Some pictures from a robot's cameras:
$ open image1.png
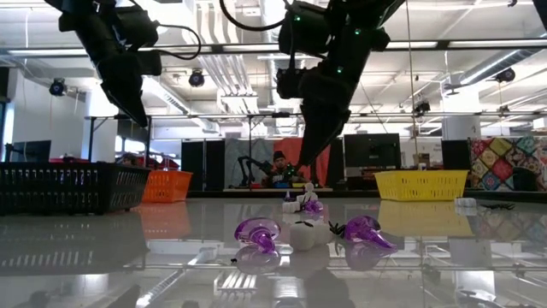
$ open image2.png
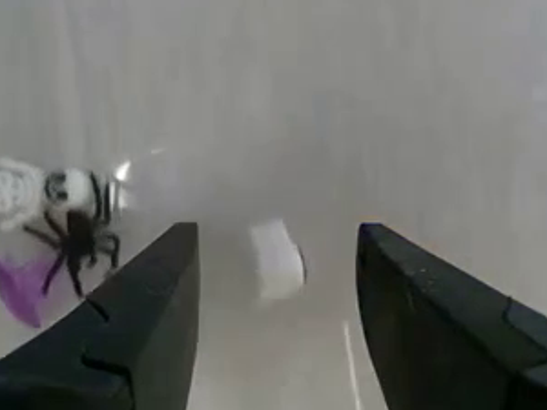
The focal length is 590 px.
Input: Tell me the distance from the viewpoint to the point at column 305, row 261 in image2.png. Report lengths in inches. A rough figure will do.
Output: The distance between the camera and the point at column 305, row 261 in image2.png comes out to 7 inches.
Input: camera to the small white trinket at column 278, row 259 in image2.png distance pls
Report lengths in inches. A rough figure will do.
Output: In camera coordinates, the small white trinket at column 278, row 259 in image2.png has a depth of 7 inches.
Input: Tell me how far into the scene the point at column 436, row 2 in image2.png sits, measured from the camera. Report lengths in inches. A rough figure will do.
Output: The z-distance from the camera to the point at column 436, row 2 in image2.png is 7 inches.
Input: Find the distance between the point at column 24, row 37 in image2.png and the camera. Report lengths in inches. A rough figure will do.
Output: In camera coordinates, the point at column 24, row 37 in image2.png has a depth of 6 inches.
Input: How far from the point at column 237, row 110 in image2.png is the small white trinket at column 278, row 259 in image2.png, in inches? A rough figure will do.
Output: A string stretched from the small white trinket at column 278, row 259 in image2.png to the point at column 237, row 110 in image2.png would measure 2 inches.
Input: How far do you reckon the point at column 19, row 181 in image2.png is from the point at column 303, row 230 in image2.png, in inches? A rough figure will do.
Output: The straight-line distance between the point at column 19, row 181 in image2.png and the point at column 303, row 230 in image2.png is 3 inches.
